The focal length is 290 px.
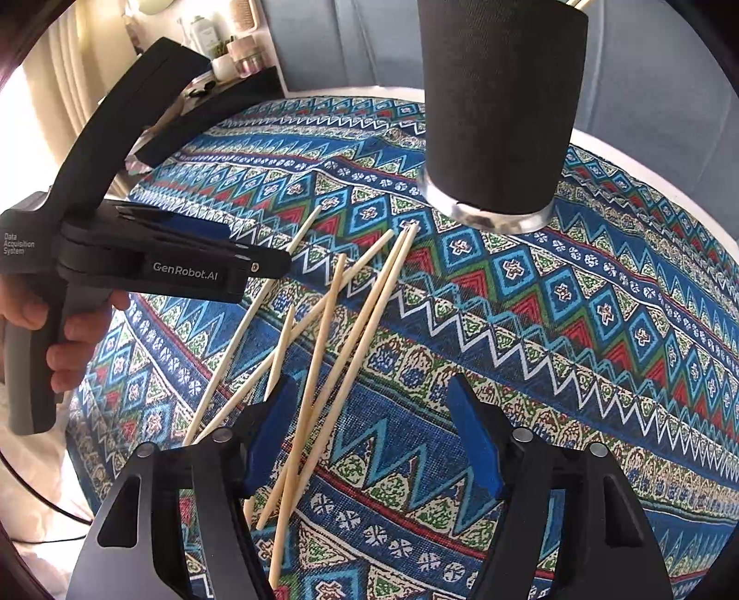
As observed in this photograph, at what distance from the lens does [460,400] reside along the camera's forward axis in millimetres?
102

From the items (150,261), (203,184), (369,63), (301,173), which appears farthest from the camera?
(369,63)

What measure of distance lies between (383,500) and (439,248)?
15.2cm

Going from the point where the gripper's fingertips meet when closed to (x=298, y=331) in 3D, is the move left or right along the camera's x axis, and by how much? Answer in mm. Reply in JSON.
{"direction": "left", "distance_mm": 41}

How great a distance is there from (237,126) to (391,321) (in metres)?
0.472

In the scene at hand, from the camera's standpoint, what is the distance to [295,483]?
11.5 cm

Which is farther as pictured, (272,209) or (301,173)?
(301,173)

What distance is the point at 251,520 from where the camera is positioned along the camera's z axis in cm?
10.6

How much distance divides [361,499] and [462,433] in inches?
2.32

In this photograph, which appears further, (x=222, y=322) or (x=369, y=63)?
(x=369, y=63)

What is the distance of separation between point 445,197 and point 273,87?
55.4cm

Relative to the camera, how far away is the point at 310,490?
11.4 cm

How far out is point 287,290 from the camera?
177 mm

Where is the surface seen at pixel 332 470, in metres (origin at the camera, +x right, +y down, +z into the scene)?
(-0.017, 0.078, 0.119)

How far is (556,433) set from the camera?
0.111 m

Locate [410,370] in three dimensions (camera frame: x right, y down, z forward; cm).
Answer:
(2.1, 3.2, 14.0)

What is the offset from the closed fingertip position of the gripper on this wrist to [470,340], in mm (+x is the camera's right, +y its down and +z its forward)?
(53, -19, 14)

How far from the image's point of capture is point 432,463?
116mm

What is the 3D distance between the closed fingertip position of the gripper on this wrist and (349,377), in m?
0.015

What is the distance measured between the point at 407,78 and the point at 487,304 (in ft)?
1.369

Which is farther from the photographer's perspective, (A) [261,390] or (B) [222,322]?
(B) [222,322]

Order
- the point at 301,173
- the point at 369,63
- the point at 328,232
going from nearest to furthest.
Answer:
1. the point at 328,232
2. the point at 301,173
3. the point at 369,63

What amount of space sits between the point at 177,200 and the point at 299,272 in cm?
24.0

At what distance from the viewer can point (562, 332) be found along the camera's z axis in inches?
5.45

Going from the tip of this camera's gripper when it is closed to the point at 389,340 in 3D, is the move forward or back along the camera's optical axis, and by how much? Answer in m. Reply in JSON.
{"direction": "forward", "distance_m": 0.022}

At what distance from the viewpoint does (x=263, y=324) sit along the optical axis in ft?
0.547

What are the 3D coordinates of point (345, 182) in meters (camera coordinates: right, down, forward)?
(-0.020, -0.110, 0.233)
